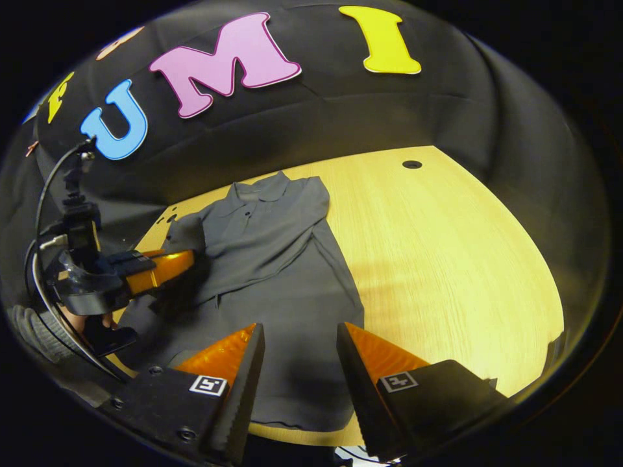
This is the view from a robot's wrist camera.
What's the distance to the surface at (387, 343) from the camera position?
10.7 centimetres

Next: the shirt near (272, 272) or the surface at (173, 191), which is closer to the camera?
The shirt near (272, 272)

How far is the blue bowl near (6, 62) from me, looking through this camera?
I can't find the blue bowl in this picture.

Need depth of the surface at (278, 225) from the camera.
38.6 centimetres

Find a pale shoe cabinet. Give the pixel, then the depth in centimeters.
No pale shoe cabinet in view, so I can't say.

